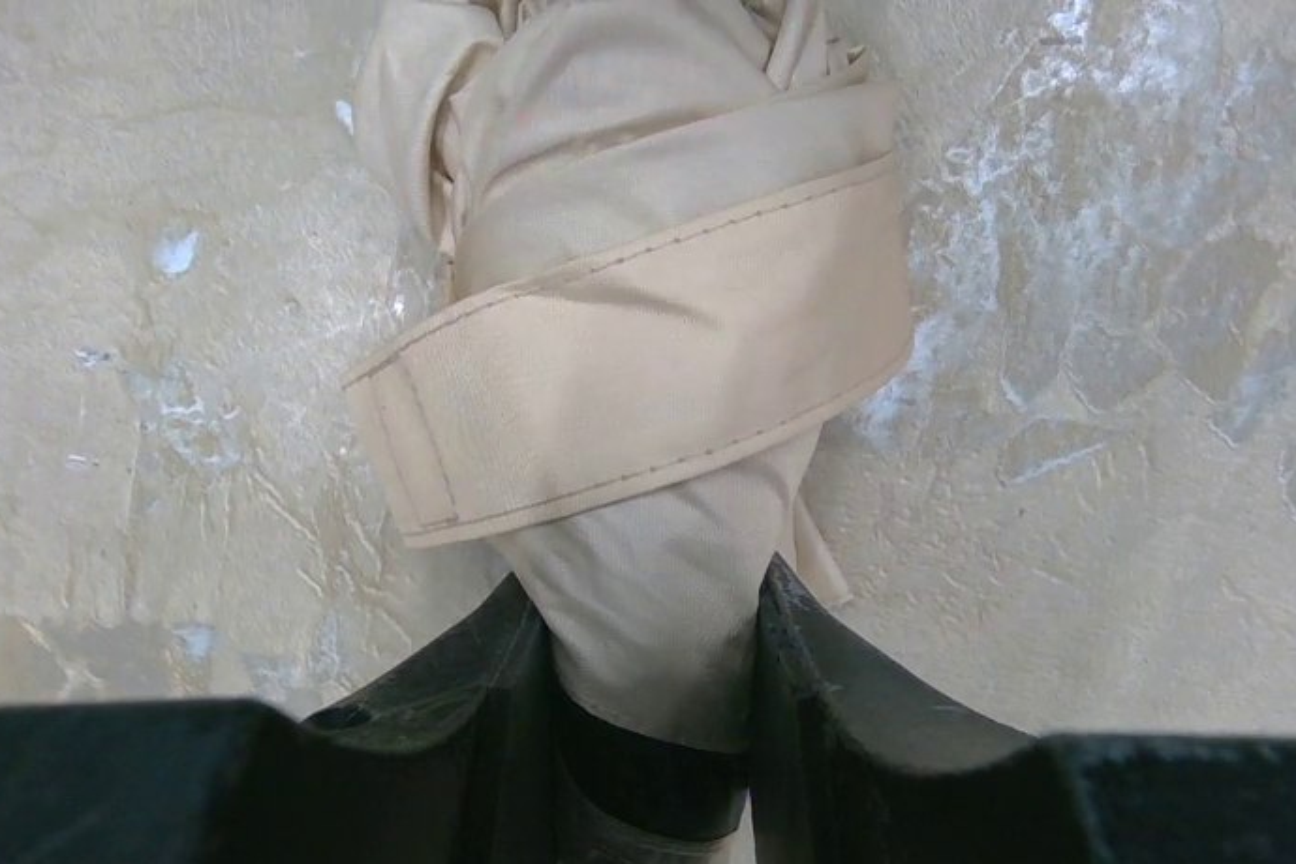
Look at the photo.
is the beige strap over 70 mm wide

no

What would a ruler say the beige strap is, lengthwise in mm? Roughly is fine.

80

Give the depth of the beige strap relative to the camera. In mm, please. Roughly is fine.

100

